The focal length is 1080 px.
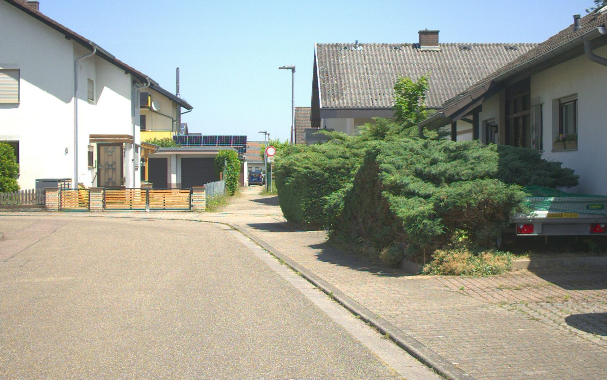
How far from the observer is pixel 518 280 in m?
14.9

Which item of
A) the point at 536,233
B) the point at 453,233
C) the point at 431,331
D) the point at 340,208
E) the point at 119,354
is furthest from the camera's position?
the point at 340,208

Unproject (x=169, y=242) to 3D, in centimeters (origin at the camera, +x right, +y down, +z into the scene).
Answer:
(-273, 116, 2251)

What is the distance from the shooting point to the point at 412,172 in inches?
678

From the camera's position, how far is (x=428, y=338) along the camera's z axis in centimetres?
992

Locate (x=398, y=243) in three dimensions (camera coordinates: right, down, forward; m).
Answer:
(1.54, 0.90, 17.23)

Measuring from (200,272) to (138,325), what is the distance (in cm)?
557

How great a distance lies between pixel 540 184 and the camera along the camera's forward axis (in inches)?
697

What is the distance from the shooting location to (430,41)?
4900 centimetres

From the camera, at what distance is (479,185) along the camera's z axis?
15.5 meters

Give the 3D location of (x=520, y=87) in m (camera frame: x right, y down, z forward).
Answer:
(5.24, -2.33, 25.92)

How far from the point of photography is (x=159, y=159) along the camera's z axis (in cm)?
5493

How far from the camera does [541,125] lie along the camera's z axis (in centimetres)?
2271

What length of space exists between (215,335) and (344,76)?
3660 cm

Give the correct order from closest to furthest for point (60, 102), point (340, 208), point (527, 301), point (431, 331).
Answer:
point (431, 331), point (527, 301), point (340, 208), point (60, 102)

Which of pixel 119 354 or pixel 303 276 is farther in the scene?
pixel 303 276

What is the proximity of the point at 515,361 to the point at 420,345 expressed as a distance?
105 centimetres

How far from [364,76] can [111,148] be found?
11.5m

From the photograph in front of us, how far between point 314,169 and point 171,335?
53.6 ft

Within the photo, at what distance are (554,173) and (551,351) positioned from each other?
9350 millimetres

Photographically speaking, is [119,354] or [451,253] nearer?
[119,354]

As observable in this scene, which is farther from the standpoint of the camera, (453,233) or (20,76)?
(20,76)

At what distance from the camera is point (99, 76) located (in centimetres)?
4597
